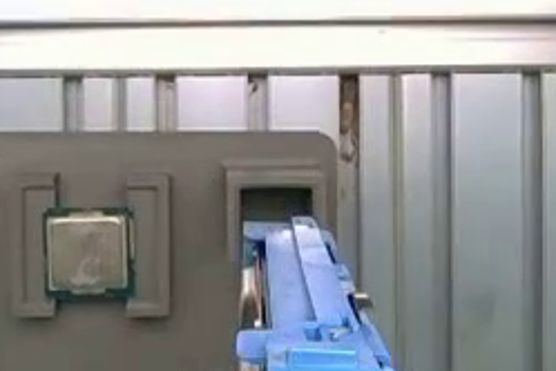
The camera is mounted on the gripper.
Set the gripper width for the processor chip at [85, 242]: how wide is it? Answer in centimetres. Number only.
3.5

